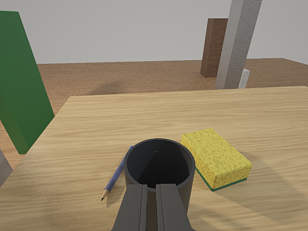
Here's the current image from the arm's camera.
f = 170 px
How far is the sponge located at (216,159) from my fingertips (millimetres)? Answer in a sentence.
From the fingertips, the distance to the sponge located at (216,159) comes to 201 millimetres.

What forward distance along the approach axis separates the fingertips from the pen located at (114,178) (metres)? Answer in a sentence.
The approach depth from the fingertips to the pen located at (114,178) is about 0.161 metres.

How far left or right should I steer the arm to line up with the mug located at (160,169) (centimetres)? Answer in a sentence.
To be in line with the mug located at (160,169), the fingertips should slide 1.1 centimetres to the right.

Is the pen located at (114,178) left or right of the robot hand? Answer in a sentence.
Compared with the jaws, the pen located at (114,178) is off to the left.

